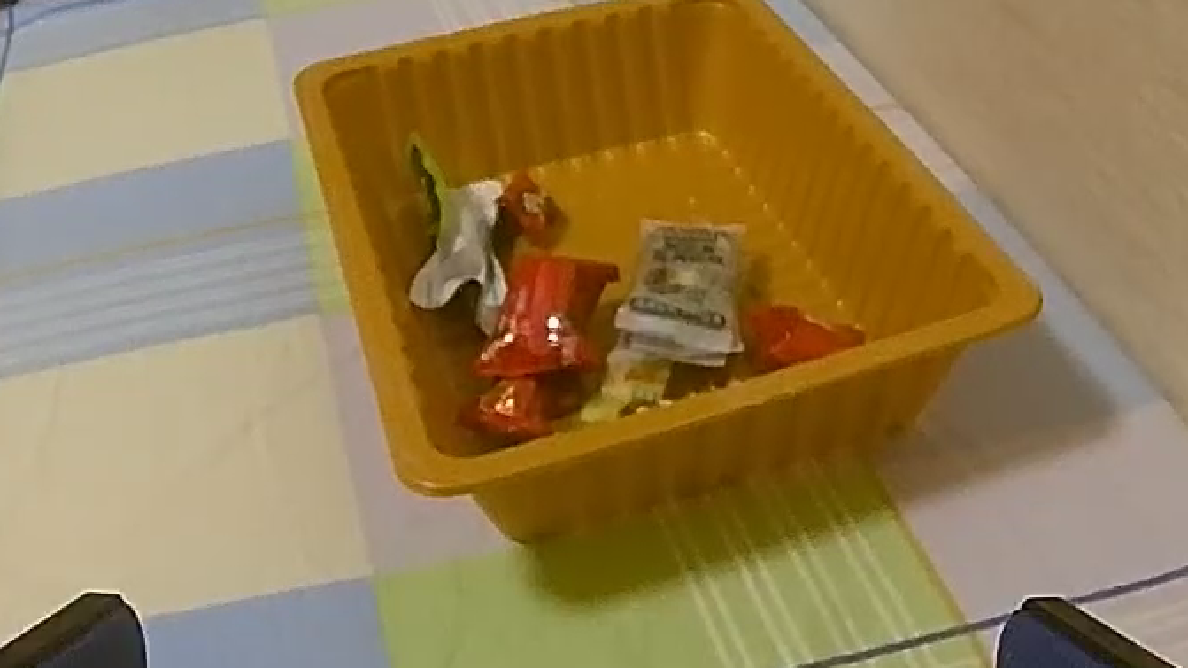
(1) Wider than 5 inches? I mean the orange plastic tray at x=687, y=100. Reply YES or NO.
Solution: YES
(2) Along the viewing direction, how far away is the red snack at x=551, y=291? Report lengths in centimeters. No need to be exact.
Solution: About 49 centimeters from the camera.
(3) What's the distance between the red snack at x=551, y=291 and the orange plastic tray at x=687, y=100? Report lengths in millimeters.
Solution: Just about 167 millimeters.
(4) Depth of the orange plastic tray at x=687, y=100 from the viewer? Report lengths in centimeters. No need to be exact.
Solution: Around 62 centimeters.
